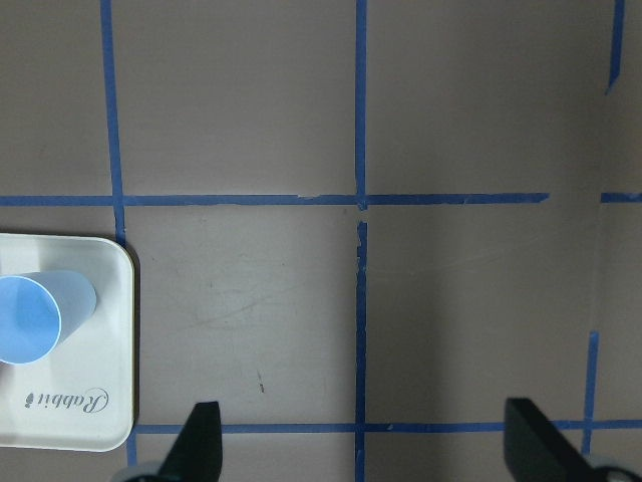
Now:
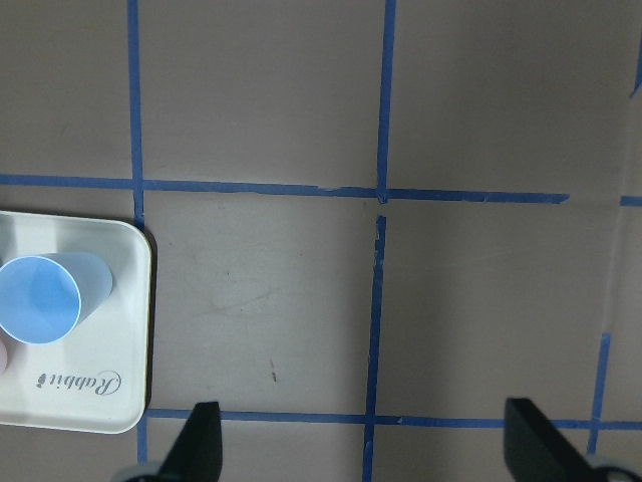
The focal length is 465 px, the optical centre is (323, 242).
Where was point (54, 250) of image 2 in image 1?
[37, 269]
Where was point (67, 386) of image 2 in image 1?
[55, 404]
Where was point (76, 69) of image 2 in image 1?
[53, 89]
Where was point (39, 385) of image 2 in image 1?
[27, 405]
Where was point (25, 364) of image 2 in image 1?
[12, 384]
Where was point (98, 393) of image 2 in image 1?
[86, 411]
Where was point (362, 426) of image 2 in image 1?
[352, 434]
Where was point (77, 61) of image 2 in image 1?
[54, 81]
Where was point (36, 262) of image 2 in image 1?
[17, 282]
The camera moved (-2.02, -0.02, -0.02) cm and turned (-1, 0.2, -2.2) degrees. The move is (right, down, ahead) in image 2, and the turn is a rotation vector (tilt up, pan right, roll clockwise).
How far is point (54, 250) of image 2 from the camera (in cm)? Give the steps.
Same point in image 1: (37, 269)
Lens distortion: small
Without the rotation = (37, 269) rotated by (1, -0.2, 2.2) degrees = (34, 250)
Parallax in x = 34 − 54 = -20 px
Pixels from centre = 34 − 323 = -289 px
Depth = (focal length × move right − pixels from centre × move ahead) / parallax = (465 × (-2.02) − (-289) × (-0.02)) / (-20) = (-939.3 − 5.78) / (-20) = -945.08 / (-20) = 47.3 cm
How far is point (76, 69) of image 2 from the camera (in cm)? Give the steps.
Same point in image 1: (53, 89)
Lens distortion: small
Without the rotation = (53, 89) rotated by (1, -0.2, 2.2) degrees = (55, 69)
Parallax in x = 55 − 76 = -21 px
Pixels from centre = 55 − 323 = -268 px
Depth = (focal length × move right − pixels from centre × move ahead) / parallax = (465 × (-2.02) − (-268) × (-0.02)) / (-21) = (-939.3 − 5.36) / (-21) = -944.66 / (-21) = 45.0 cm
